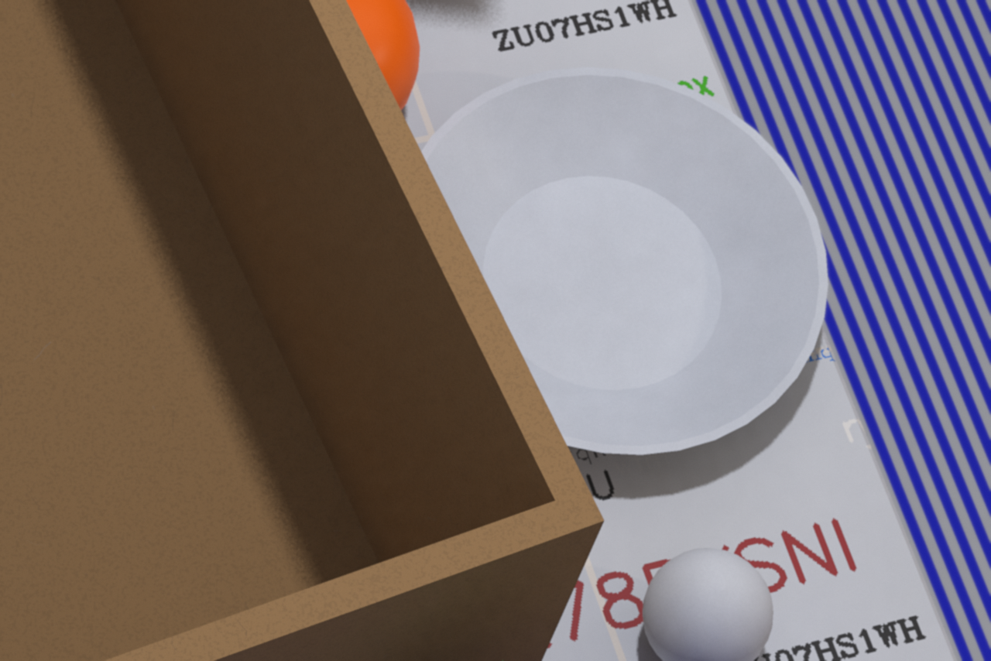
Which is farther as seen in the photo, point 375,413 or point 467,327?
point 375,413

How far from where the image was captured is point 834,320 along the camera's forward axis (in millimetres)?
2299

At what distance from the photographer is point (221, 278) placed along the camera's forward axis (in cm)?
116.9

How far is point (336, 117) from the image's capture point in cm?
103.4

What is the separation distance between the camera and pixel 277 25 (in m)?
1.058

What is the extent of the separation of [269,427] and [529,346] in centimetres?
8.9

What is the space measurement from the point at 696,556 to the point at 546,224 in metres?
0.139

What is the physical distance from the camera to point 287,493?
1138mm

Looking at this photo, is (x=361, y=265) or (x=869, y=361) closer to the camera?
(x=361, y=265)

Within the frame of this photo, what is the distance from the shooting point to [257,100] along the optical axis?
1099 millimetres

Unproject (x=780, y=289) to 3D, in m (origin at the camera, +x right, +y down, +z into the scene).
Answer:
(0.092, -0.013, 1.187)

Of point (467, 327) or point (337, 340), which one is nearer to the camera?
point (467, 327)

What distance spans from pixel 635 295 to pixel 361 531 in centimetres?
12.5

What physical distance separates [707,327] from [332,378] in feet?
0.455

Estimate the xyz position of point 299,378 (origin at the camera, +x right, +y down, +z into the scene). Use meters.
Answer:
(-0.061, 0.015, 1.149)

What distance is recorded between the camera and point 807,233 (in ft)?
3.908

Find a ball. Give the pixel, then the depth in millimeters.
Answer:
(708, 608), 1103 millimeters

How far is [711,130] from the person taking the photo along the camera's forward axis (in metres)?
1.207
